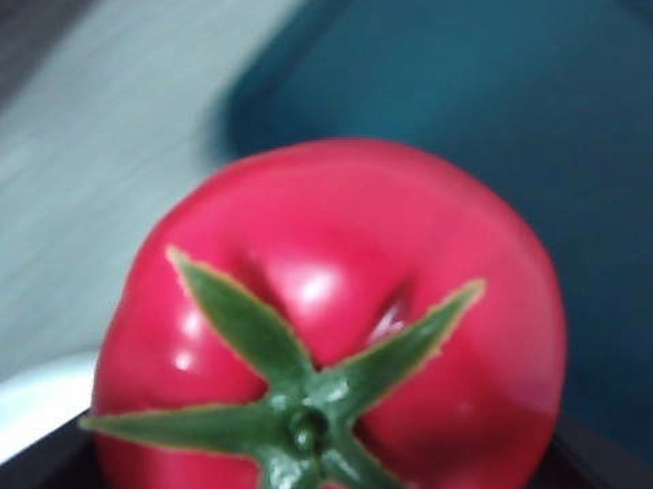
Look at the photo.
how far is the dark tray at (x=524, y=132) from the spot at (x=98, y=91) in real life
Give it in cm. 16.0 centimetres
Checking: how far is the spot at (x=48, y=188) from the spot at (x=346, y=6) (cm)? 13.1 centimetres
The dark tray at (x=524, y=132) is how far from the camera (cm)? 22.9 centimetres
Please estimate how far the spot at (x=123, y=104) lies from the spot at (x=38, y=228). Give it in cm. 5.6 centimetres
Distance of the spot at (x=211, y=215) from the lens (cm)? 8.5 centimetres
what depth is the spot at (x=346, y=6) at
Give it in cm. 23.3 centimetres
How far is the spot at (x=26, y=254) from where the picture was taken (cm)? 22.5 centimetres
